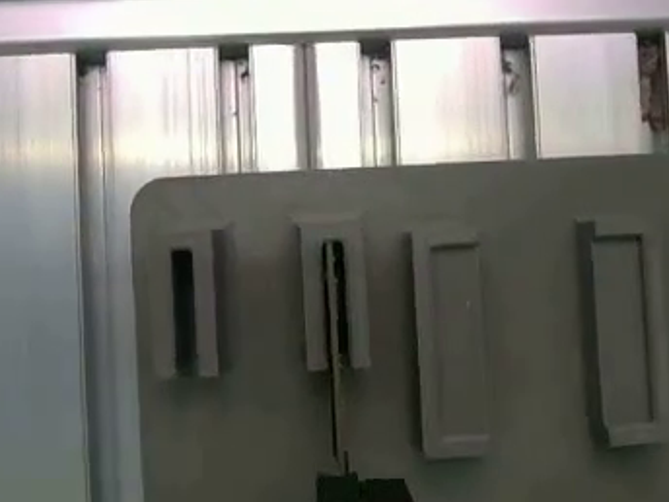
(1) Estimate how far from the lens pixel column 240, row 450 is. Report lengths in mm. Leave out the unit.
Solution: 206
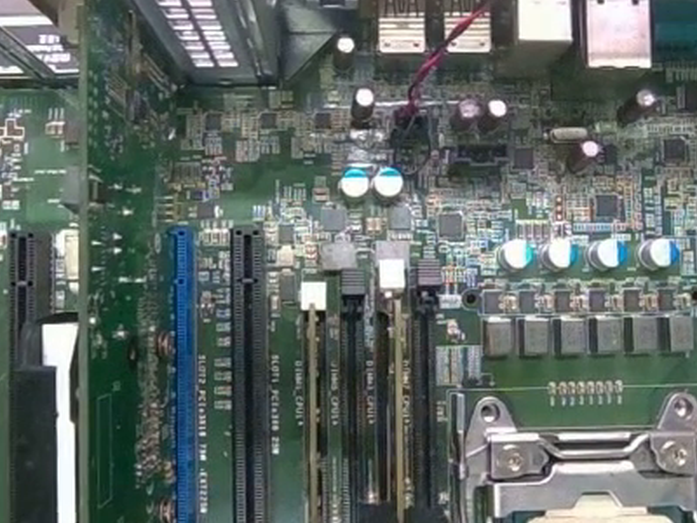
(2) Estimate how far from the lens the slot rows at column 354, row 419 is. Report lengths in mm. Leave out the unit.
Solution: 193
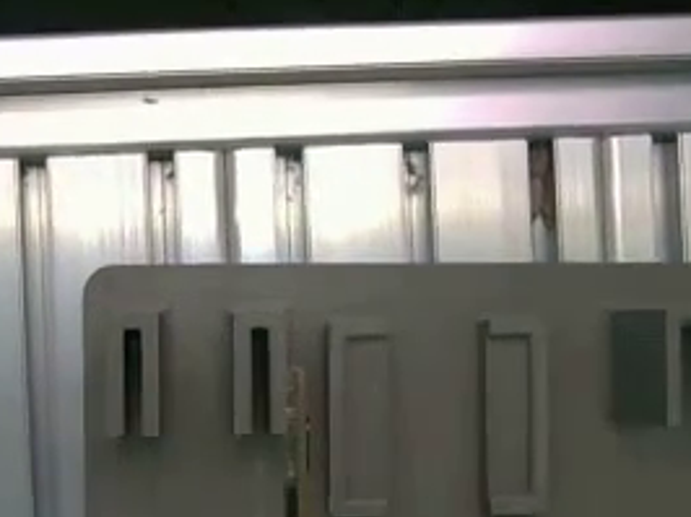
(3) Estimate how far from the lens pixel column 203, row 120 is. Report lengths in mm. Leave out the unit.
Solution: 321
